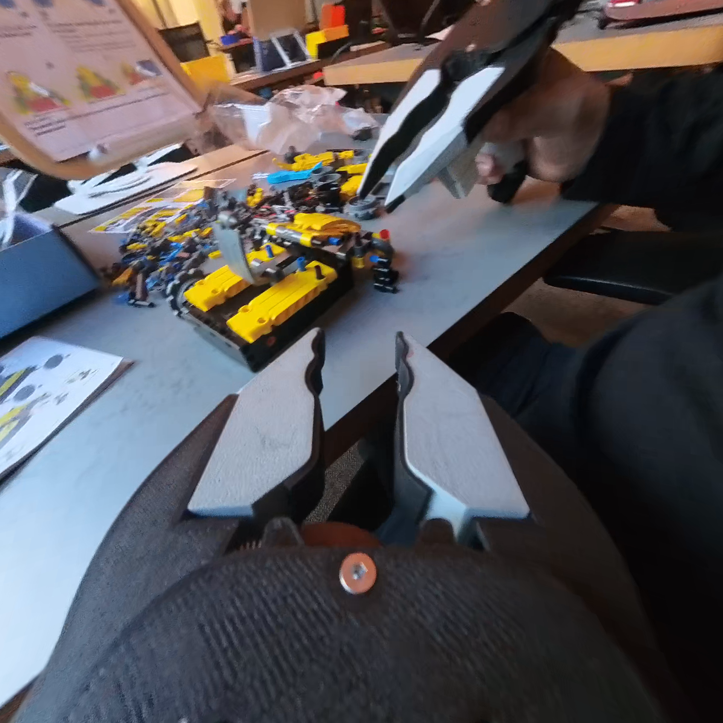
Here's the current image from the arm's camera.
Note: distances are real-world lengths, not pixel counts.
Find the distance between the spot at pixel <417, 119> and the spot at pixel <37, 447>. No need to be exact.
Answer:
33 cm
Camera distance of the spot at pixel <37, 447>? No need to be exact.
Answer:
18 cm
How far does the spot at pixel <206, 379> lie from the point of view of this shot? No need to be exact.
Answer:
20 cm
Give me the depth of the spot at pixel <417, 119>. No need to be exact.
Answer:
23 cm
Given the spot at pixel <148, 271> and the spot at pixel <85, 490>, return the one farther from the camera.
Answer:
the spot at pixel <148, 271>
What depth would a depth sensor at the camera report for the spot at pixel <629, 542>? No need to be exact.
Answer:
11 cm
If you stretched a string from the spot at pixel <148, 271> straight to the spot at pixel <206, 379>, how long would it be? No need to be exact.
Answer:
19 cm
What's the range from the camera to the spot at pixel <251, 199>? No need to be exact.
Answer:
40 cm
